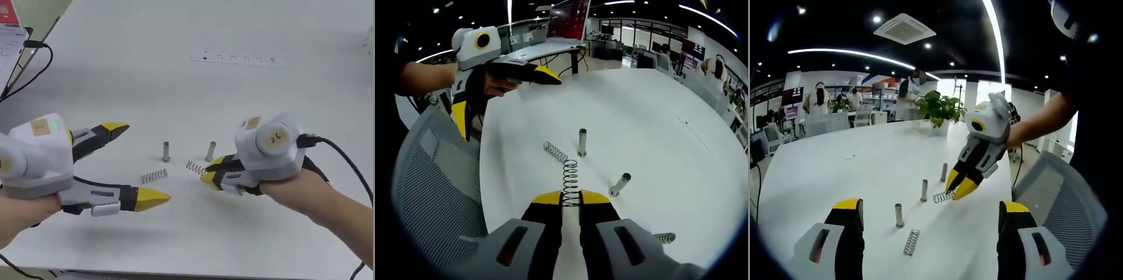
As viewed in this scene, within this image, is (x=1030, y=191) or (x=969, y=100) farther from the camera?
(x=969, y=100)

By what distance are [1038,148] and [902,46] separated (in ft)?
20.10

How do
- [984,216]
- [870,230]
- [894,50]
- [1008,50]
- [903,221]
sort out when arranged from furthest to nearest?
[894,50] → [1008,50] → [984,216] → [903,221] → [870,230]

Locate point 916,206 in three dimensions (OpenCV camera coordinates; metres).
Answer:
(-0.039, 0.139, 0.250)

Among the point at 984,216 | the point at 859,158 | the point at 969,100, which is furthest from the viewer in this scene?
the point at 969,100

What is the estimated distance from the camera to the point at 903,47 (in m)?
3.06

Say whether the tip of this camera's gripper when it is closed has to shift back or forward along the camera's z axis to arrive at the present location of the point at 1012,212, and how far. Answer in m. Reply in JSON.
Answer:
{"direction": "back", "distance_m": 0.042}

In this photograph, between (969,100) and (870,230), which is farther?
(969,100)

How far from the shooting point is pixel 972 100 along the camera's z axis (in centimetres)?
498.6

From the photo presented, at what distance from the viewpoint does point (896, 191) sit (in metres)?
0.29

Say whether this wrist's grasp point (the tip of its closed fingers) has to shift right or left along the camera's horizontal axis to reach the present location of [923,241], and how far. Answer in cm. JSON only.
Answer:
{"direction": "left", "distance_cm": 2.3}

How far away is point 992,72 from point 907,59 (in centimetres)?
336.3

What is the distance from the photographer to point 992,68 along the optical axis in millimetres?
3609

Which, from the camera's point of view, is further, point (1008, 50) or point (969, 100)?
point (969, 100)

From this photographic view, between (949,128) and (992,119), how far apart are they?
1.13m

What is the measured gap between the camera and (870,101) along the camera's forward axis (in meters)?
4.32

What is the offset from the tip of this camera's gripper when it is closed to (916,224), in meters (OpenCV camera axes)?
(-0.038, 0.096, 0.087)

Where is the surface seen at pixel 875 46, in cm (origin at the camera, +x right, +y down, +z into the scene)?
(-188.4, -316.2, 271.7)

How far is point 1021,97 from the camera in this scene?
12.606 ft

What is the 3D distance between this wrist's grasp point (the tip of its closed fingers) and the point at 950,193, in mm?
106

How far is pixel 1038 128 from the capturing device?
0.21 metres

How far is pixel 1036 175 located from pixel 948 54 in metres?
4.42

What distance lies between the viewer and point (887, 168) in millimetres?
398

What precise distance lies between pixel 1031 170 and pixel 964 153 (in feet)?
0.83

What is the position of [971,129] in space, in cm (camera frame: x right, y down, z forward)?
(7.0, -2.8, 22.3)

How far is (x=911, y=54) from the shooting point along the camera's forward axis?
3.48 m

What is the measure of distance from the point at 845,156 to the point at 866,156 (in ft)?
0.35
